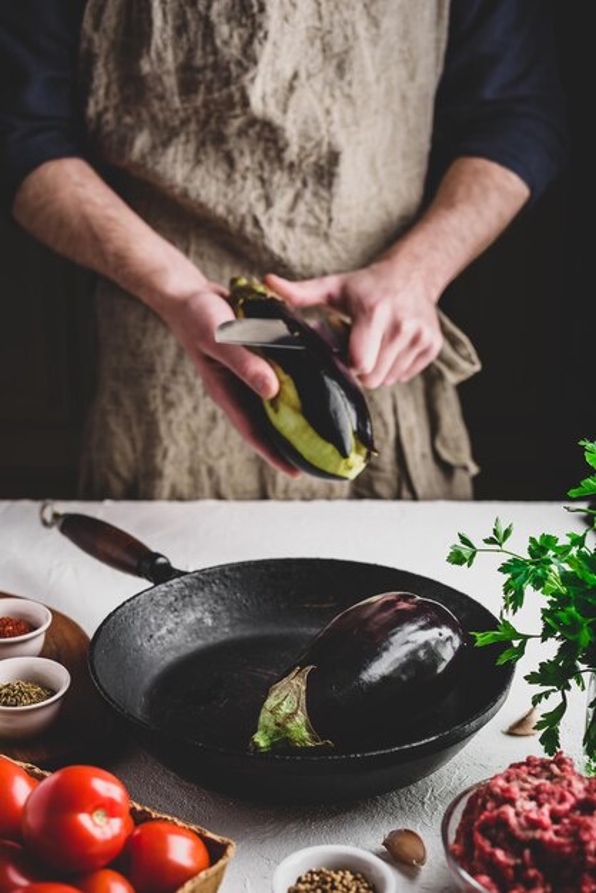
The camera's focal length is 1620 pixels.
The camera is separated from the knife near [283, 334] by 1.31 m.
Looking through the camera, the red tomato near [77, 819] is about 0.87 m away.
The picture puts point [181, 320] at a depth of 1.44 m.
